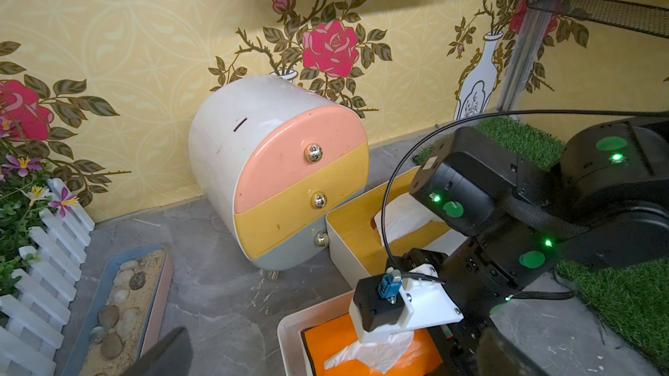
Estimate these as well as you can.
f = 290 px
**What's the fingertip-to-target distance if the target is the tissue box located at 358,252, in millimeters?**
306

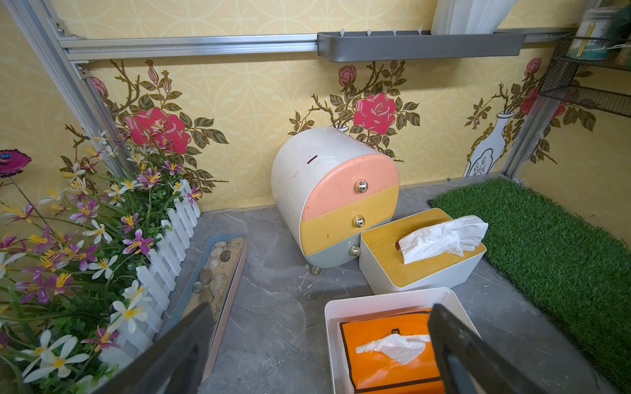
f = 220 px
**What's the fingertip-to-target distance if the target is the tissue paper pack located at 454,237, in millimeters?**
363

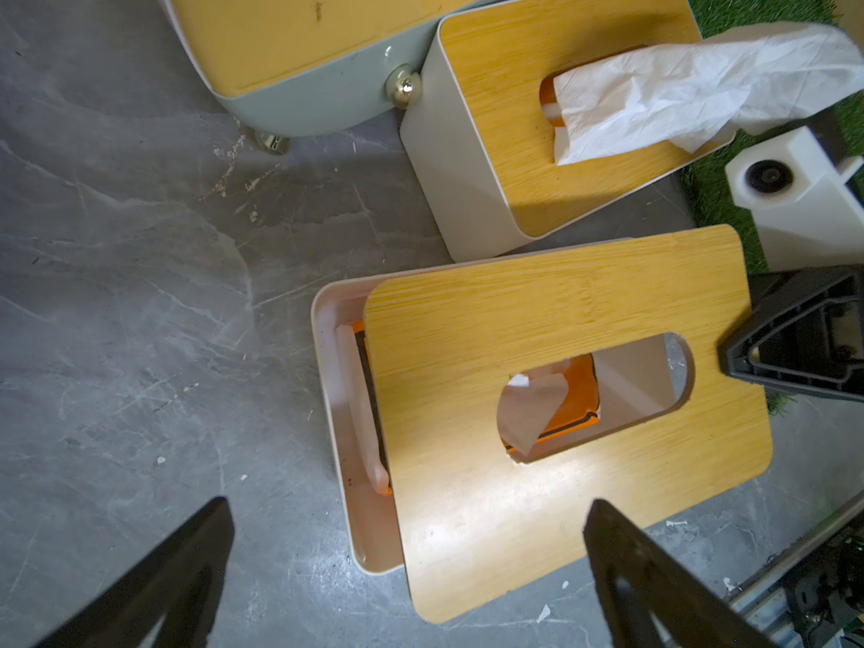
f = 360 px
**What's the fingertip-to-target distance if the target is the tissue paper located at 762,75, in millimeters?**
250

